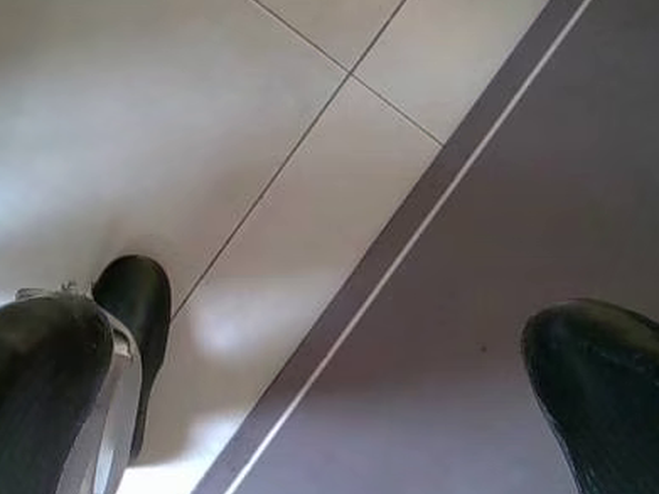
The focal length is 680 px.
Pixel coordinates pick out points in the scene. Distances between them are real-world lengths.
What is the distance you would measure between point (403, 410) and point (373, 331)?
0.080m

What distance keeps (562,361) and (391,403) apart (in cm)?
55.0

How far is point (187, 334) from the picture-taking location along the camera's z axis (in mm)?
607

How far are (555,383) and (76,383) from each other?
0.065 meters

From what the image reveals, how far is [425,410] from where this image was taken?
2.074ft

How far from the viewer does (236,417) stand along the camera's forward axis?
61.5 centimetres

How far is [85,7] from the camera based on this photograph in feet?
1.850

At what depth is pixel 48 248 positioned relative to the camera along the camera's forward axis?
0.577 metres

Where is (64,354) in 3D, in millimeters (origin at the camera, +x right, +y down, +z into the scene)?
(-32, 13, 79)

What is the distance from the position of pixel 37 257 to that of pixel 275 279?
21.5 cm

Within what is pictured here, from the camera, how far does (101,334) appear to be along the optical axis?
9.6 centimetres

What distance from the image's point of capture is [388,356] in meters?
0.626

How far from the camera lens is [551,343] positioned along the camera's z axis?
97 millimetres

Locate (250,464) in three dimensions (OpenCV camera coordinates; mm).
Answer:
(-74, 202, 618)

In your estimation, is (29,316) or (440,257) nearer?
(29,316)
